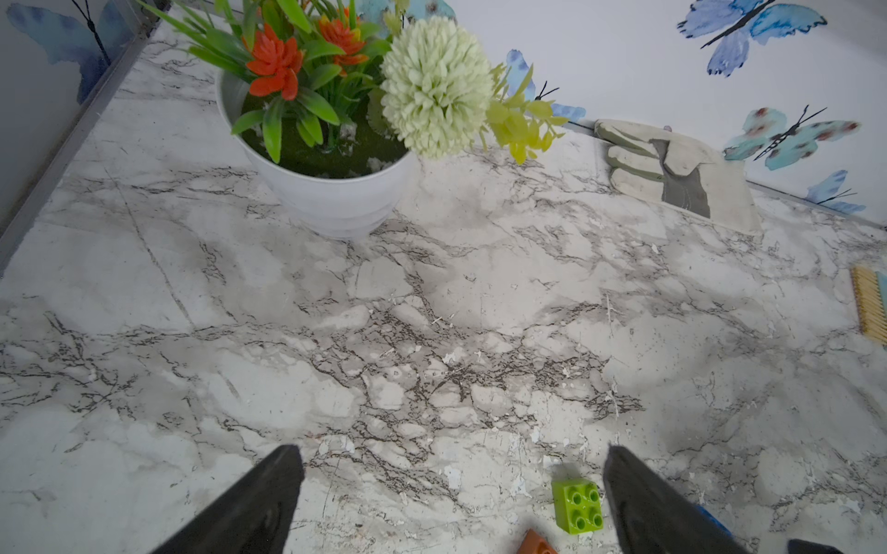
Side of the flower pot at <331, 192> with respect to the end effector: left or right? left
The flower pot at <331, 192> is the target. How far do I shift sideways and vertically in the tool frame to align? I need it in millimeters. left 72 millimeters, then up 48 millimeters
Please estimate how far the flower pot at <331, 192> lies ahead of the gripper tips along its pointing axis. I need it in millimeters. 135 millimeters
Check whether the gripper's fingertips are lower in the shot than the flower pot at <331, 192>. yes
